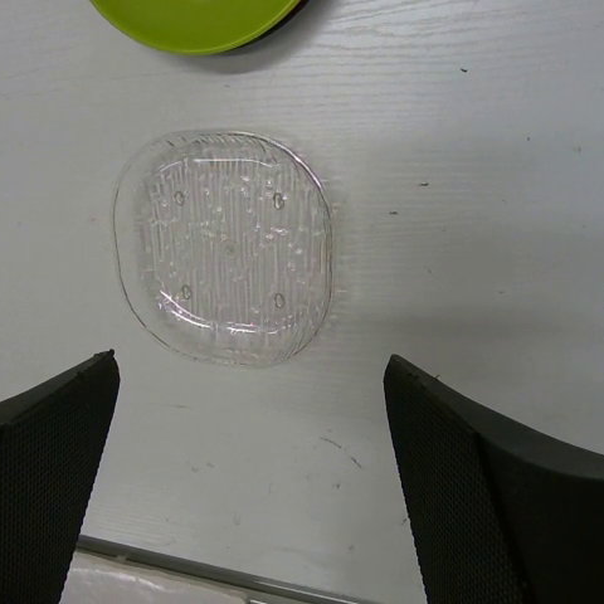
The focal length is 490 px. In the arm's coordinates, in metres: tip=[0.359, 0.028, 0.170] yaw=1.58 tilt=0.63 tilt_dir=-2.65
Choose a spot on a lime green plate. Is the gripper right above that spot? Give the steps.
Lime green plate: pixel (174, 25)
Where the gripper would land: (346, 252)
Gap right in the image ≈ -0.094 m
Gap up in the image ≈ 0.120 m
Image right, in the arm's axes = (cos(yaw), sin(yaw)) = (cos(1.58), sin(1.58)) = (-0.009, 1.000)
Image up, in the arm's axes = (-sin(yaw), cos(yaw)) = (-1.000, -0.009)
Move = gap right * image right + gap up * image up = -0.094 * (-0.009, 1.000) + 0.120 * (-1.000, -0.009) = (-0.119, -0.095) m
Goal = tip + move = (0.359, 0.028) + (-0.119, -0.095) = (0.240, -0.067) m
Distance to move = sqrt((-0.119)^2 + (-0.095)^2) = 0.152 m
Lined up (within 0.02 m)? 0.152 >= 0.02, so no
